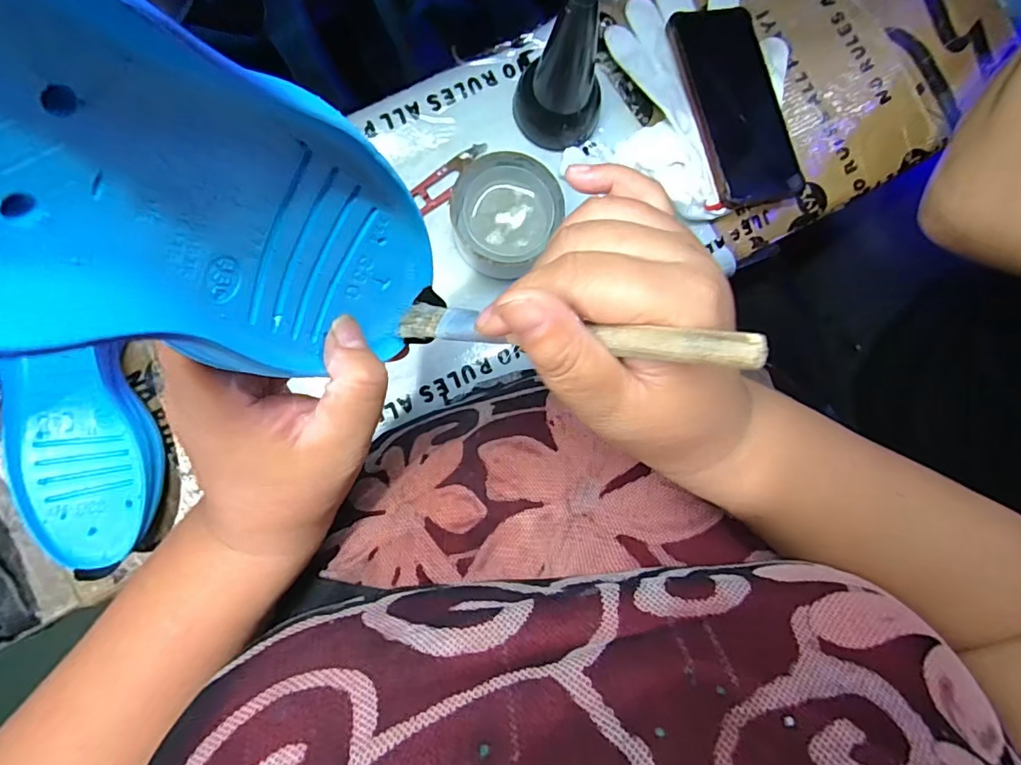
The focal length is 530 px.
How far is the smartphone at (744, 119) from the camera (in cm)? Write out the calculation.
Edges: (702, 9), (765, 205)
Physical size parallel to the image plane ≈ 17.3 cm
Size in pixels = √((765 − 702)² + (205 − 9)²) = 206 px
Depth = focal length × physical size / size in pixels = 530 × 17.3 / 206 = 44.5 cm
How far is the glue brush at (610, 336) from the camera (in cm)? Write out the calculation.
Edges: (401, 319), (767, 352)
Physical size parallel to the image plane ≈ 13.5 cm
Size in pixels = √((767 − 401)² + (352 − 319)²) = 367 px
Depth = focal length × physical size / size in pixels = 530 × 13.5 / 367 = 19.5 cm
